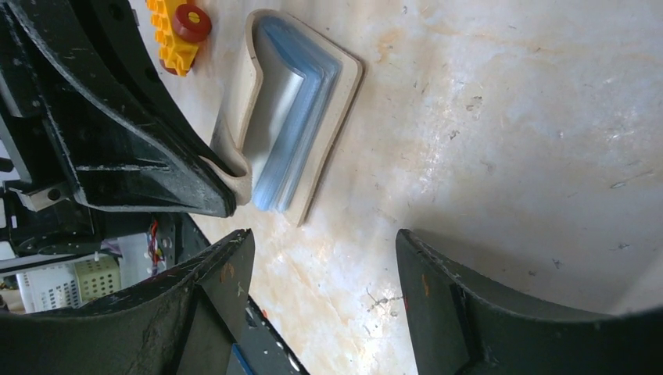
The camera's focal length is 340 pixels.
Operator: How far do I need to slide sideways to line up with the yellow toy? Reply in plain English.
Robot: 11.1 centimeters to the left, more or less.
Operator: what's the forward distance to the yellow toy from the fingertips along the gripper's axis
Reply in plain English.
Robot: 18.4 centimeters.
